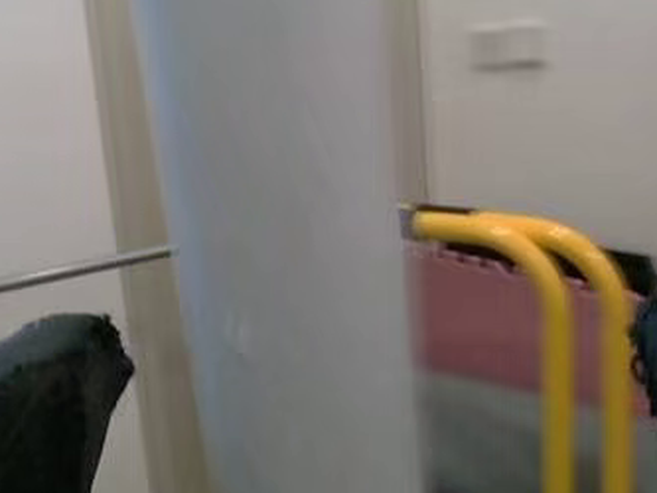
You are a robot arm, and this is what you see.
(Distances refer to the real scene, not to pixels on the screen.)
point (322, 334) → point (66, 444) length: 3.0 cm.
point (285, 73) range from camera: 8.2 cm.
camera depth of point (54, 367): 8.3 cm.
